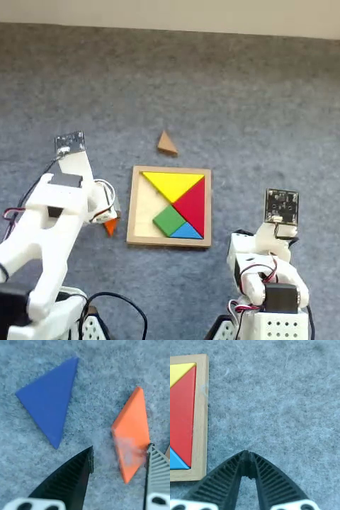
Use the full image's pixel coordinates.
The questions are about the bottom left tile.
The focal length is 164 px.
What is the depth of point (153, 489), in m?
0.082
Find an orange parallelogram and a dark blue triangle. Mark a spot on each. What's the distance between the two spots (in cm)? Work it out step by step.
Orange parallelogram: pixel (131, 431), depth ~ 11.2 cm
Dark blue triangle: pixel (49, 398), depth ~ 10.3 cm
Offset across the image ~ 5.7 cm
Depth offset = 11.2 - 10.3 = 0.9 cm
Straight-line distance = sqrt(offset across the image**2 + depth offset**2) = sqrt(5.7**2 + 0.9**2) = 5.8 cm
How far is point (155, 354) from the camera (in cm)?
10.4
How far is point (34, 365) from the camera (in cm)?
10.4
